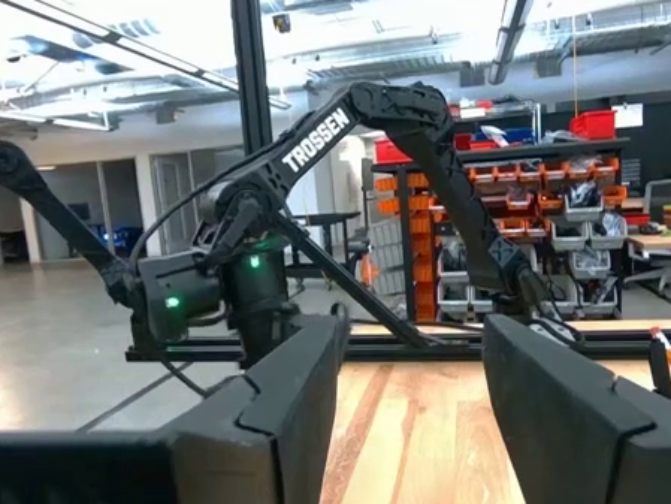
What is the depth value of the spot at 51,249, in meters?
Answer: approx. 6.072 meters
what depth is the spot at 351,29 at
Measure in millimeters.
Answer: approx. 4685 millimeters
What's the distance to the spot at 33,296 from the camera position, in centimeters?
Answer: approx. 545.0 centimeters
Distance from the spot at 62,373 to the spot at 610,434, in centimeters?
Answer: approx. 393.2 centimeters
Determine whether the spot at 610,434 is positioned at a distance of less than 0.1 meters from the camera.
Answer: yes
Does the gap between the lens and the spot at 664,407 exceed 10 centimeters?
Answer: no
